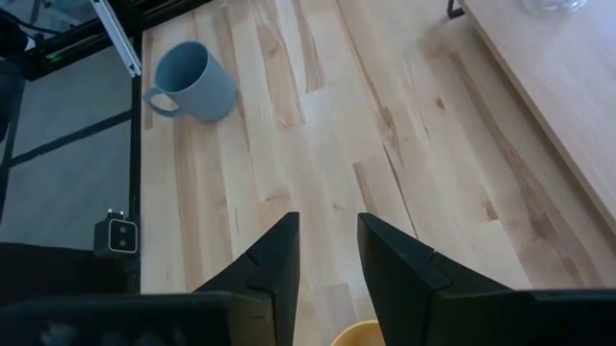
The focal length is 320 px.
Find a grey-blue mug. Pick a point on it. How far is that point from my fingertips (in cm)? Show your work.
Where the fingertips would meet: pixel (338, 226), depth ≈ 10.9 cm
Grey-blue mug: pixel (193, 67), depth ≈ 46.2 cm
Forward = object depth - fingertip depth = 46.2 - 10.9 = 35.3 cm
Right of the fingertips ≈ -17.8 cm
Down from the fingertips ≈ -17.4 cm
Straight-line distance = sqrt(forward^2 + right^2 + down^2) = sqrt(35.3^2 + (-17.8)^2 + (-17.4)^2) = 43.2 cm
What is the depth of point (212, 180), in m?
0.450
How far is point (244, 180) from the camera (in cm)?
43.5
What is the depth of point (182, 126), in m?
0.501
